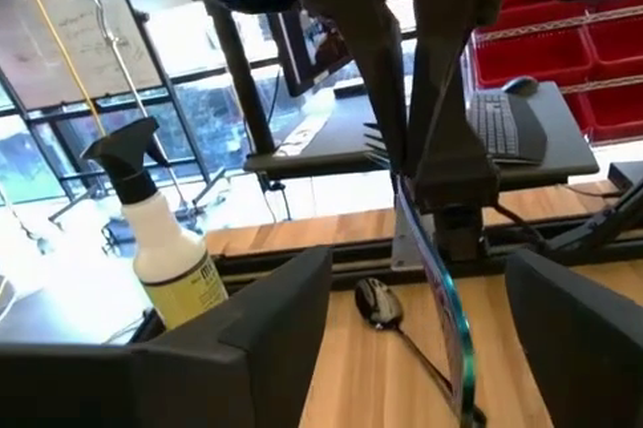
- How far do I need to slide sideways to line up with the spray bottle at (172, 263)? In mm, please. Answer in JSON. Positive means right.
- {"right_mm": -213}
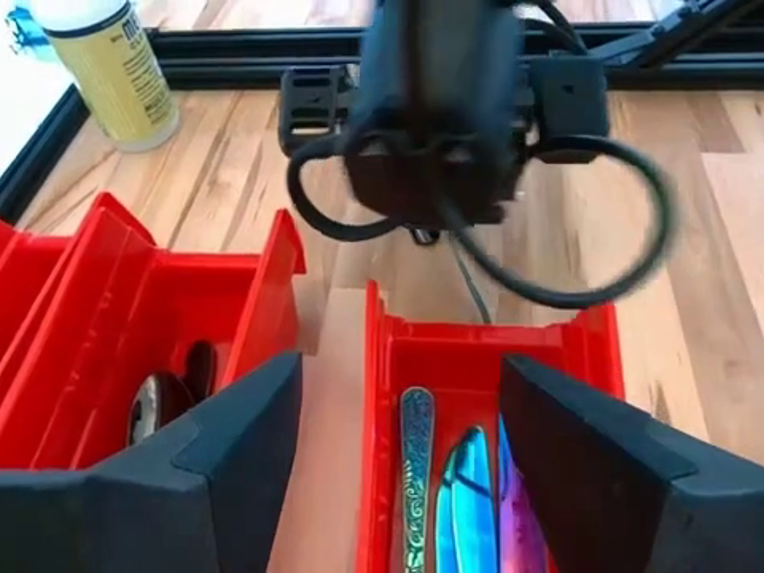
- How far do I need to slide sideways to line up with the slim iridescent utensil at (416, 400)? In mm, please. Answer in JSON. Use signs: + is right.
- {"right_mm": 26}
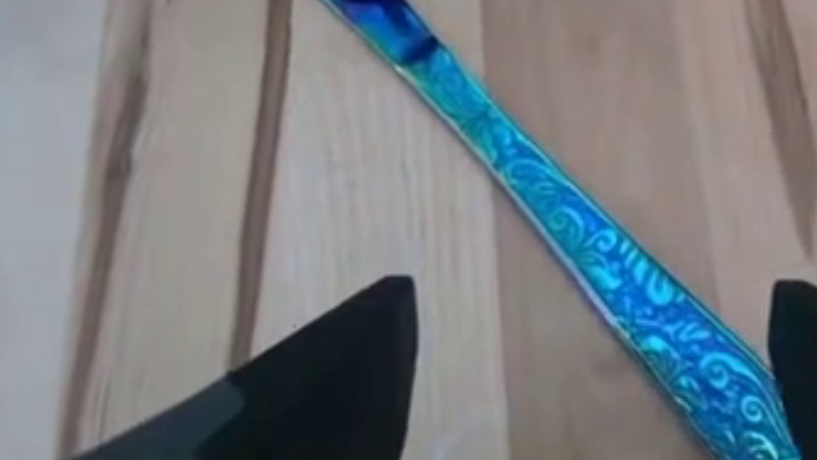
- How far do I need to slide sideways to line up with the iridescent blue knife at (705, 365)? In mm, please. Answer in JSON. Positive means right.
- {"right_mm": 25}
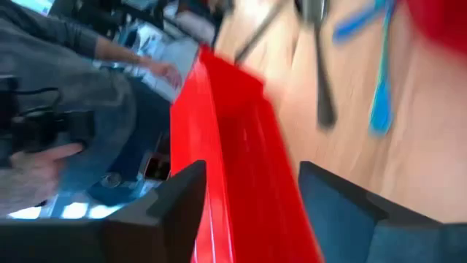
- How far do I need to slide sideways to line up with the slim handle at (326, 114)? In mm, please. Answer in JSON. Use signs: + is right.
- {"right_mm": 87}
